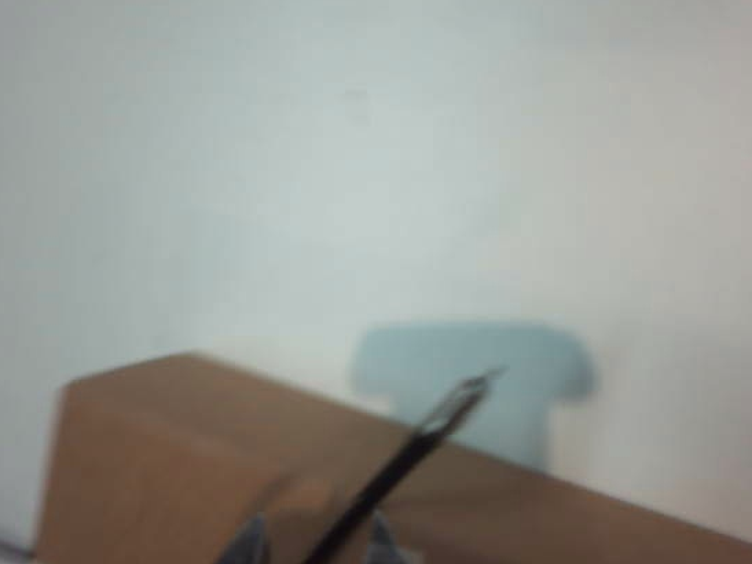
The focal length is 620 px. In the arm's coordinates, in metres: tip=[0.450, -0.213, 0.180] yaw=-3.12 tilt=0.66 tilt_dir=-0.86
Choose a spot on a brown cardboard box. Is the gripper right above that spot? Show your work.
Brown cardboard box: at (176, 446)
Going straight down, the gripper lands at: (529, 388)
Offset right in the picture ≈ -0.093 m
Offset up in the picture ≈ -0.017 m
Picture right, in the arm's axes = (cos(yaw), sin(yaw)) = (cos(-3.12), sin(-3.12)) = (-1.000, -0.022)
Picture up, in the arm's axes = (-sin(yaw), cos(yaw)) = (0.022, -1.000)
Move = offset right × picture right + offset up × picture up = -0.093 × (-1.000, -0.022) + (-0.017) × (0.022, -1.000) = (0.093, 0.019) m
Goal = tip + move = (0.450, -0.213) + (0.093, 0.019) = (0.543, -0.194) m
Length of the move = √(0.093² + 0.019²) = 0.095 m
Lined up (within 0.02 m)? 0.095 ≥ 0.02, so no
